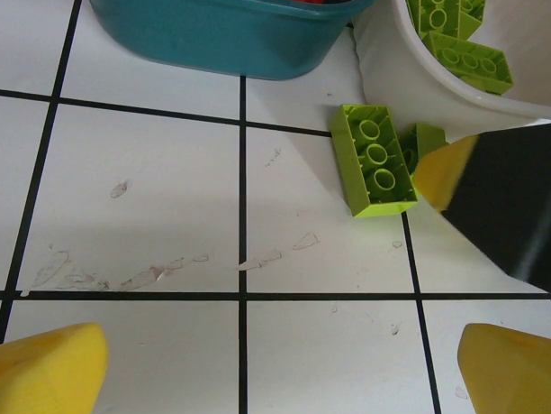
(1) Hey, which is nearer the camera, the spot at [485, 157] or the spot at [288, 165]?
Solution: the spot at [485, 157]
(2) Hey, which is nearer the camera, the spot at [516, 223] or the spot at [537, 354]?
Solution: the spot at [537, 354]
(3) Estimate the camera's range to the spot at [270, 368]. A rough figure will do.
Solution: approximately 16 cm
